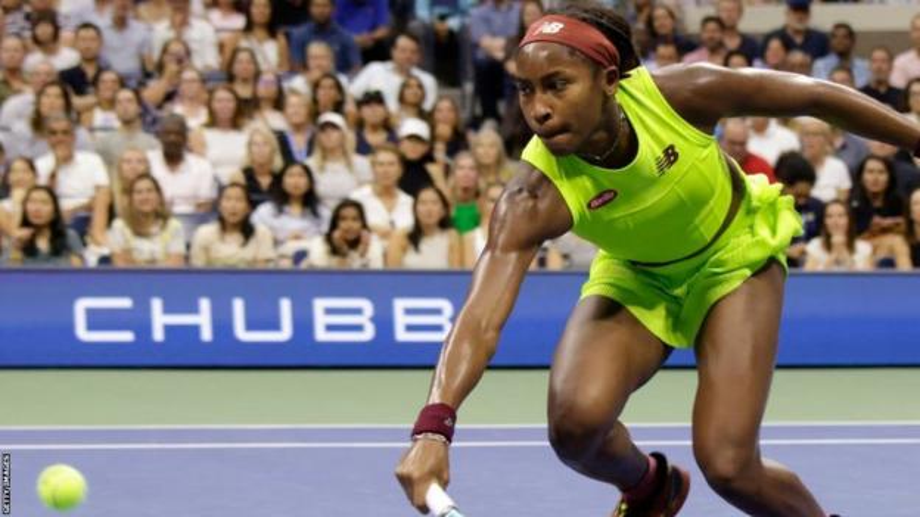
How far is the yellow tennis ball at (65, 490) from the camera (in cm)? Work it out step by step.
Endpoints: (36, 487), (87, 487)
Real span ~ 18.8 cm
Apparent span = 87 - 36 = 51 px
Focal length ~ 1840 px
Depth = focal length * real span / apparent span = 1840 * 18.8 / 51 = 678.3 cm
